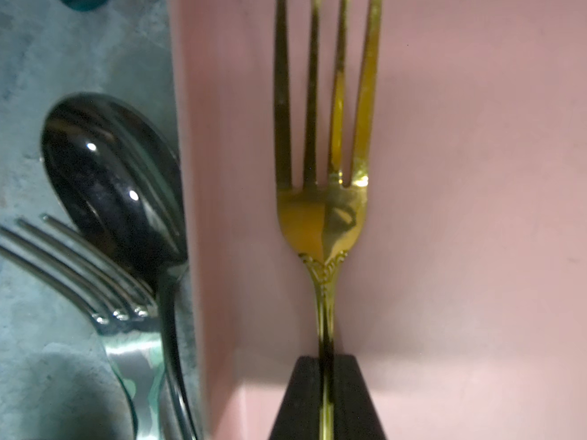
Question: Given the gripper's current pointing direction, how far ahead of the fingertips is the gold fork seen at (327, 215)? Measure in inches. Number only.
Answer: 0.6

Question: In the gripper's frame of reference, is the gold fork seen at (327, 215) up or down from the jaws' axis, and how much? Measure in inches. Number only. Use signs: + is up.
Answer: 1.7

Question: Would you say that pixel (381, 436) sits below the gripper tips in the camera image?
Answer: Yes

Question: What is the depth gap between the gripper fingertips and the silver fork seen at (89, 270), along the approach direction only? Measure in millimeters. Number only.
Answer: 17

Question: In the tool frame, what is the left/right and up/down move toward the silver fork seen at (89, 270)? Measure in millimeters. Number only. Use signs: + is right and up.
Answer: [-80, 22]

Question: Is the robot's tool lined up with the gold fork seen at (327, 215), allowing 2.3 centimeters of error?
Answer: No

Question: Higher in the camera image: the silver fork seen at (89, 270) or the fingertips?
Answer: The silver fork seen at (89, 270)

